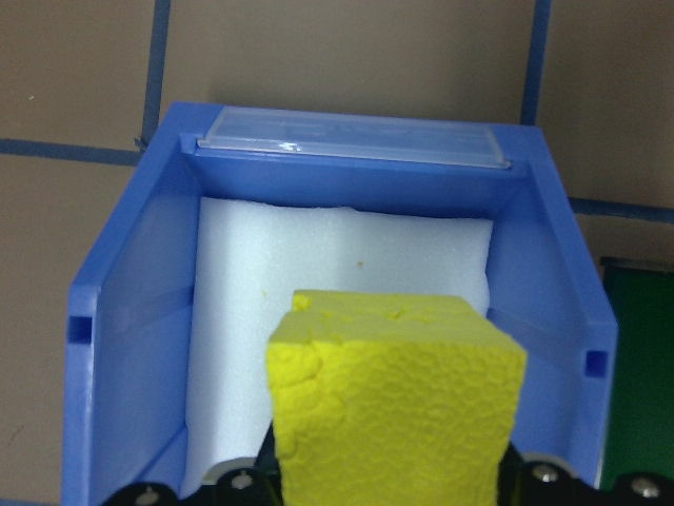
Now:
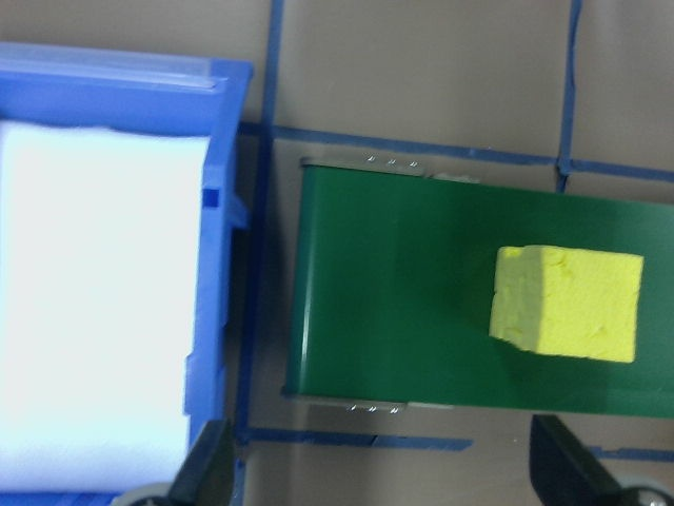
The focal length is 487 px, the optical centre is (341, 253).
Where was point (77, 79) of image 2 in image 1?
[338, 164]
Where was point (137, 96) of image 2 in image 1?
[404, 181]
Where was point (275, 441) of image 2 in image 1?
out of view
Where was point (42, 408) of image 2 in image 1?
out of view
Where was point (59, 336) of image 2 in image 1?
hidden
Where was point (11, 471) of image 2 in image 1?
out of view
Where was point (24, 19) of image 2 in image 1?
[230, 69]
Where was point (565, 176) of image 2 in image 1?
out of view
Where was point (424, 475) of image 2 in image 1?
out of view
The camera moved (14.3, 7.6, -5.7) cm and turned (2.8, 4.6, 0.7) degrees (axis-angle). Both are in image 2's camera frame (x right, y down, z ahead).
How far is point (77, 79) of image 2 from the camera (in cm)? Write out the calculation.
Match in image 1: (338, 164)
Lens distortion: small
Corrected for the turn = (338, 164) rotated by (-2.8, -4.6, -0.7) degrees = (298, 188)
Shift in x = 298 - 77 = 221 px
Pixels from centre = 298 - 341 = -43 px
Depth = (focal length * move right - pixels from centre * move ahead) / shift = (487 * 14.3 - (-43) * (-5.7)) / 221 = (6964.1 - 245.1) / 221 = 6719 / 221 = 30.4 cm
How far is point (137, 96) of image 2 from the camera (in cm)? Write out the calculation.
Match in image 1: (404, 181)
Lens distortion: small
Corrected for the turn = (404, 181) rotated by (-2.8, -4.6, -0.7) degrees = (364, 205)
Shift in x = 364 - 137 = 227 px
Pixels from centre = 364 - 341 = 23 px
Depth = (focal length * move right - pixels from centre * move ahead) / shift = (487 * 14.3 - 23 * (-5.7)) / 227 = (6964.1 - (-131.1)) / 227 = 7095.2 / 227 = 31.3 cm
